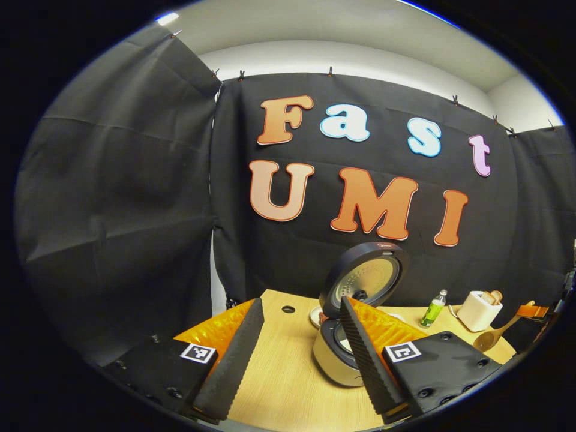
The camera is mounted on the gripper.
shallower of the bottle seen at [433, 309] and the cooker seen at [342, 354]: the cooker
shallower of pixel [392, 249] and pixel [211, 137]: pixel [392, 249]
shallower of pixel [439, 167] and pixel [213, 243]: pixel [439, 167]
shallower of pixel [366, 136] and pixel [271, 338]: pixel [271, 338]
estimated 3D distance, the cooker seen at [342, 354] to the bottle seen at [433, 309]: 53 cm
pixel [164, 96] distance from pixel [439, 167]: 134 cm
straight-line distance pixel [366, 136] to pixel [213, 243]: 106 cm
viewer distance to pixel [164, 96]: 54 cm
